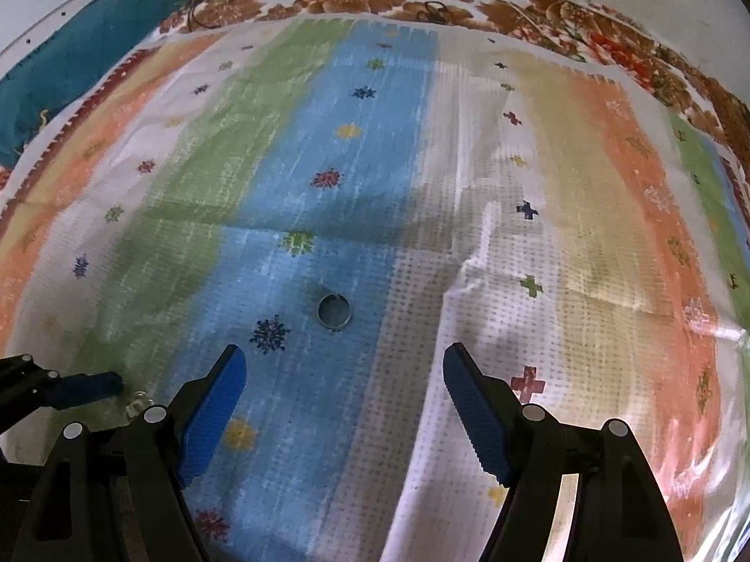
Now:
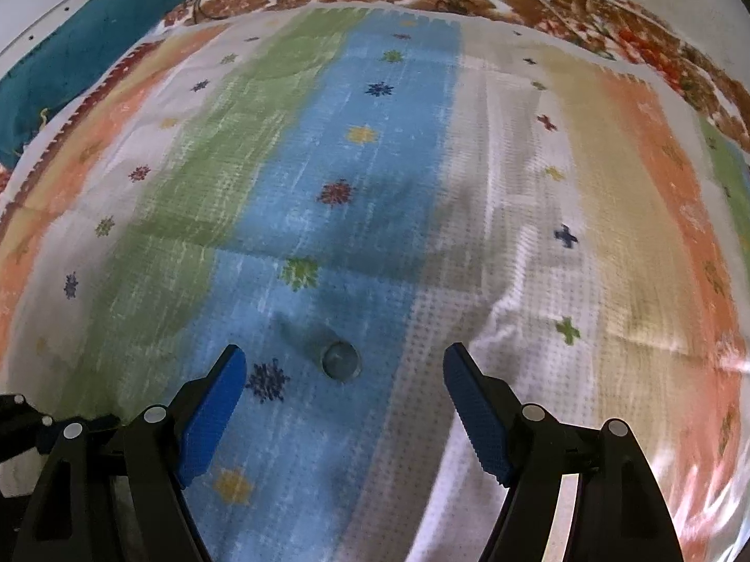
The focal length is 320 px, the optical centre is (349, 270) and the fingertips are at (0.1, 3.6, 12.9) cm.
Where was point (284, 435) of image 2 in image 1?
[285, 381]
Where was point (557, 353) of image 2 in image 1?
[522, 303]
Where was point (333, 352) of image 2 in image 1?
[328, 305]
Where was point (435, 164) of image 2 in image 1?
[413, 154]
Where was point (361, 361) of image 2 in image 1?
[352, 311]
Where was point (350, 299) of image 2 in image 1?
[341, 261]
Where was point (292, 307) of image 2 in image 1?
[292, 270]
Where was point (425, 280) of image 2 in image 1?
[403, 244]
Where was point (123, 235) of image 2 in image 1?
[133, 220]
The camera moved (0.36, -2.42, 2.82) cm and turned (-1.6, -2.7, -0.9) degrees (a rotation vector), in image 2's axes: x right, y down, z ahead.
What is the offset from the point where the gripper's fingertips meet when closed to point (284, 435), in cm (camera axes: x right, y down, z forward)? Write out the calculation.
In image 1: (285, 381)
Lens distortion: too large to triangulate
Depth ~ 13.2 cm
Right of the camera ~ -3.0 cm
Down from the camera ~ 7.6 cm
Offset = (right, down, depth) - fingertips = (-3.0, 7.6, 13.2) - (0.1, 3.6, 12.9) = (-3.1, 4.0, 0.3) cm
Would the fingertips close on that exact spot? no
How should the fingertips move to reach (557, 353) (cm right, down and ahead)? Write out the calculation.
In image 1: (522, 303)
Lens distortion: too large to triangulate
Depth ~ 12.7 cm
Right of the camera ~ 10.1 cm
Down from the camera ~ 4.0 cm
Offset = (right, down, depth) - fingertips = (10.1, 4.0, 12.7) - (0.1, 3.6, 12.9) = (10.0, 0.4, -0.2) cm
Would the fingertips close on that exact spot? no
